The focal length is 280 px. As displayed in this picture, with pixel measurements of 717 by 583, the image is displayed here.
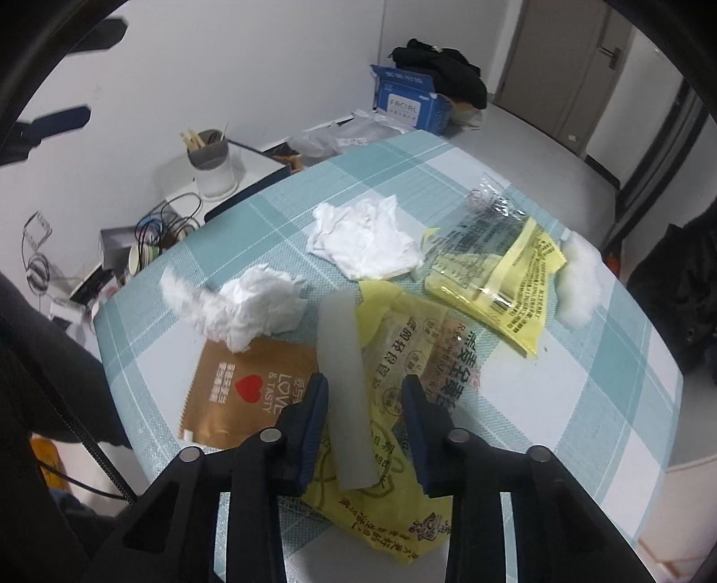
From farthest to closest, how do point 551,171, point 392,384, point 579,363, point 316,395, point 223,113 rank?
point 551,171, point 223,113, point 579,363, point 392,384, point 316,395

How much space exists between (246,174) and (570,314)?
0.833 meters

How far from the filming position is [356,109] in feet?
3.112

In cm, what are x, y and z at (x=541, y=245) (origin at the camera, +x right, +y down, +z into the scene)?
(12.9, -4.8, 17.0)

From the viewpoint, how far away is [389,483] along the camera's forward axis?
0.096 m

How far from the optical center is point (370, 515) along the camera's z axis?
0.091 metres

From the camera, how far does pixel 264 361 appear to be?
12.3 centimetres

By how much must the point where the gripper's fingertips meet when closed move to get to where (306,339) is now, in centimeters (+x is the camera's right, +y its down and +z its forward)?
(-3.3, -2.1, 1.5)

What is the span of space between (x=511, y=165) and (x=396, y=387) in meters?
1.394

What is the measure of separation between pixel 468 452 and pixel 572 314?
0.480 feet

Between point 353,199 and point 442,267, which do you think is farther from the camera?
point 353,199

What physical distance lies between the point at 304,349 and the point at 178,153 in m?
0.839

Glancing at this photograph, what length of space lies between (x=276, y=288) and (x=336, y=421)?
68mm

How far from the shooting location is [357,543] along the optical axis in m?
0.097

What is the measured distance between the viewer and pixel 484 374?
14.2cm

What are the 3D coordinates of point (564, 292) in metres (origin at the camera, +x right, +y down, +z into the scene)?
(0.144, -0.013, 0.163)

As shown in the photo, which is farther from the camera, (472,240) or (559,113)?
(559,113)

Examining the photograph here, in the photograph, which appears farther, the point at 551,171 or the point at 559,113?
the point at 559,113

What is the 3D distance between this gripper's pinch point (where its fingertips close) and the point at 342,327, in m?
0.031

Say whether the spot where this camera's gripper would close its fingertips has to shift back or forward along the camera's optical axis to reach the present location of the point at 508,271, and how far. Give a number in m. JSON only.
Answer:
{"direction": "forward", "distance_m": 0.026}

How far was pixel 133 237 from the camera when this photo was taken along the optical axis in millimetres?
531

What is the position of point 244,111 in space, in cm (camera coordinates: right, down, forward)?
(-38.2, -62.8, 64.2)

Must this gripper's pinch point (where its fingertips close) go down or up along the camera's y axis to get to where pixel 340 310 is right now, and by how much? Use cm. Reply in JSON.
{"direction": "up", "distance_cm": 3.7}

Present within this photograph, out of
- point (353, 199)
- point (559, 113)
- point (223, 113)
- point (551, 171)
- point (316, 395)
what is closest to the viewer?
point (316, 395)

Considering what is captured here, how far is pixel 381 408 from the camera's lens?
114mm

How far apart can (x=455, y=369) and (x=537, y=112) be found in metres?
2.422

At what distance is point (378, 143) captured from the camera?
9.58 inches
